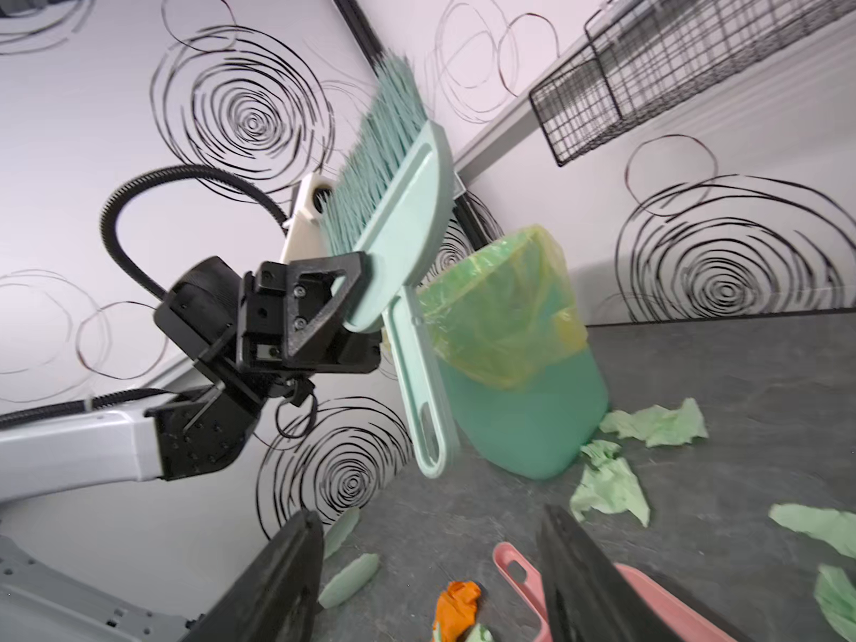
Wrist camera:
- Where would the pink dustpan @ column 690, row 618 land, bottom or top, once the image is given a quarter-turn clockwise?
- Bottom
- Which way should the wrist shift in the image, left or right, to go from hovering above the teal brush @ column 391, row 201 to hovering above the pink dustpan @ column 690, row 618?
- Right
